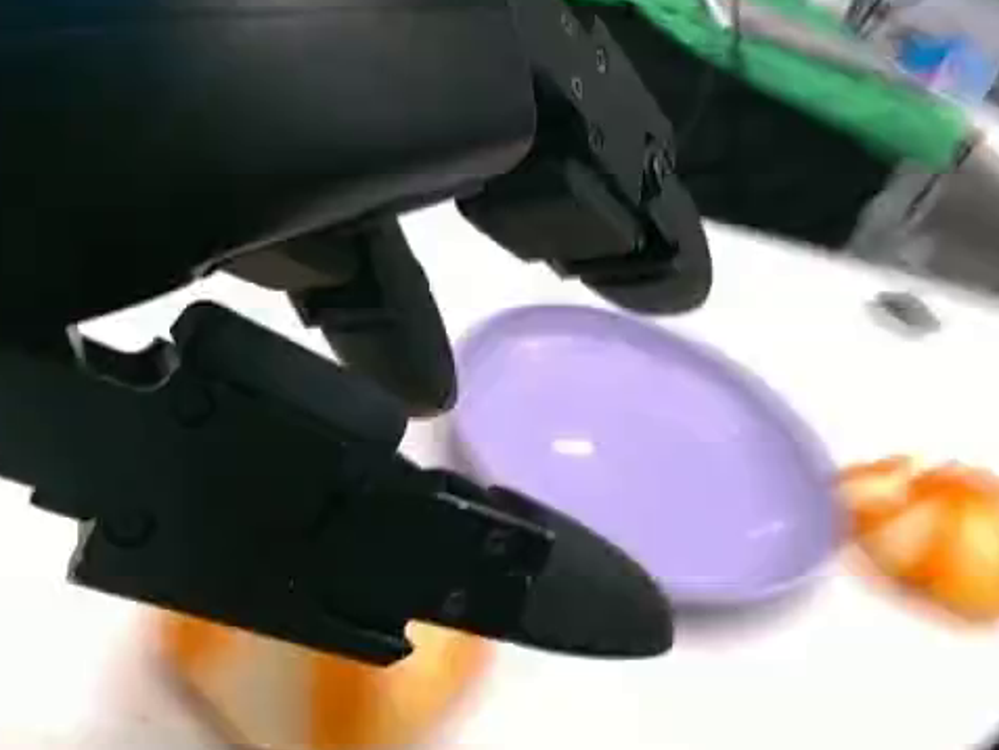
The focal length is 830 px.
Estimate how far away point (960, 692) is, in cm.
36.0
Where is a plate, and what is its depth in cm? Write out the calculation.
Position in the image: (706, 520)
Opposite edges: (468, 331), (826, 560)
Apparent span = √((826 - 468)² + (560 - 331)²) = 425 px
Actual span ≈ 19.5 cm
Distance from the camera = focal length · actual span / apparent span = 830 · 19.5 / 425 = 38.1 cm
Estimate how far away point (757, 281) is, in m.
0.647
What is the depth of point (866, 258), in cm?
107.8
